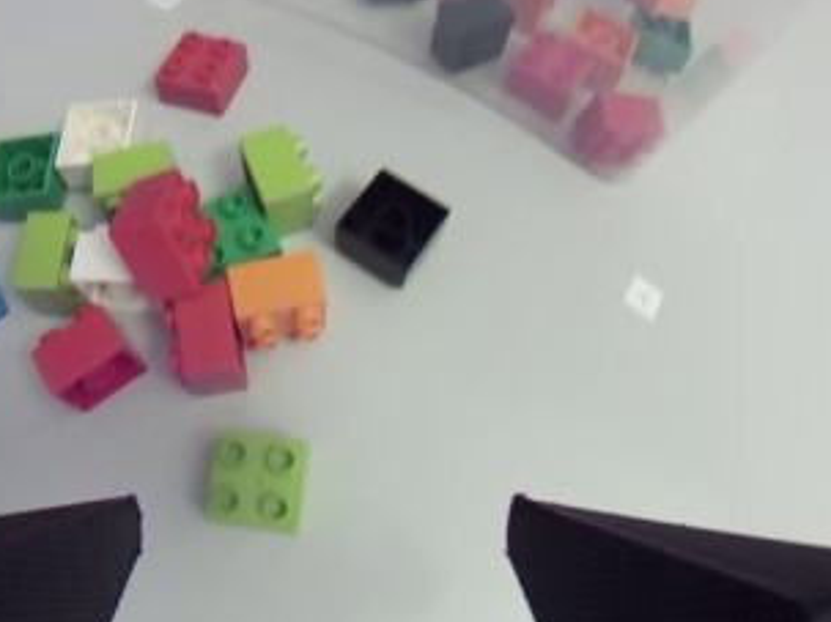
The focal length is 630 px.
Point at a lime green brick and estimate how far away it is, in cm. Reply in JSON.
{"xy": [133, 163], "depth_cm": 22.1}
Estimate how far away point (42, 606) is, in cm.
6.7
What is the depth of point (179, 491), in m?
0.22
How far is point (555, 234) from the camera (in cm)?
25.2
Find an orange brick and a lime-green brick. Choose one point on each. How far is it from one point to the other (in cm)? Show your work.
Orange brick: pixel (275, 286), depth: about 20.8 cm
Lime-green brick: pixel (281, 176), depth: about 22.0 cm
Difference in the image plane: about 4.2 cm
Depth difference = 22.0 - 20.8 = 1.2 cm
Distance = sqrt(difference in the image plane^2 + depth difference^2) = sqrt(4.2^2 + 1.2^2) = 4.4 cm
